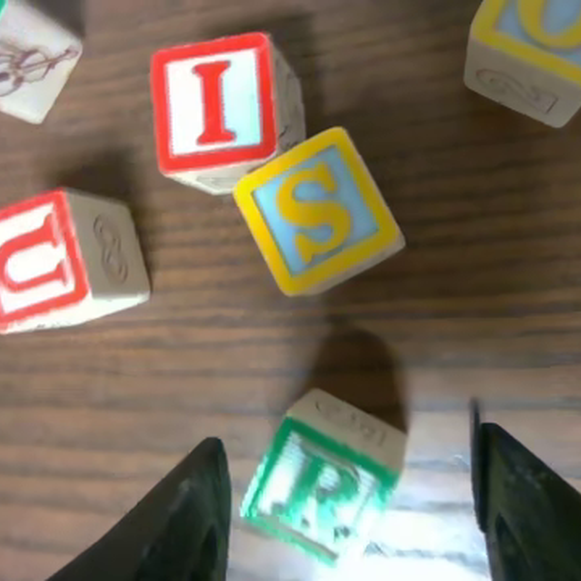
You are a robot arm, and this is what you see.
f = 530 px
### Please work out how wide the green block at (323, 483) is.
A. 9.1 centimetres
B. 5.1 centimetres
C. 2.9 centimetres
C

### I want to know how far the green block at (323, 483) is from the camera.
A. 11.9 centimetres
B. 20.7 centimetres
A

